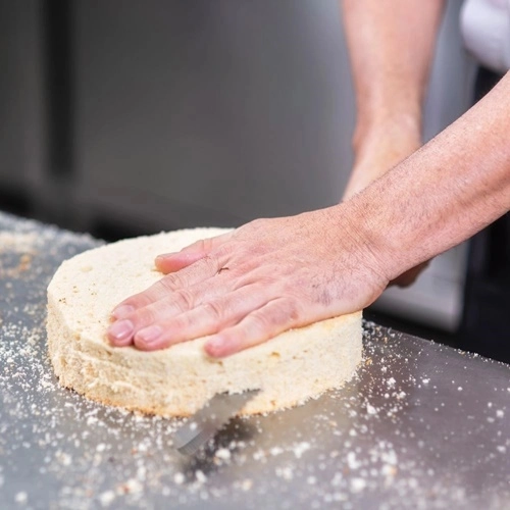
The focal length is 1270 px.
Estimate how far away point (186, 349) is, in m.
0.856
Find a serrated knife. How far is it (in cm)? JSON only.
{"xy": [210, 420], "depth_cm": 82.4}
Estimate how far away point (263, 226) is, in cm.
95.5
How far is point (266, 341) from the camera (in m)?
0.871
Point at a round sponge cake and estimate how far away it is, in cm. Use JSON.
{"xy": [185, 360], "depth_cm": 85.1}
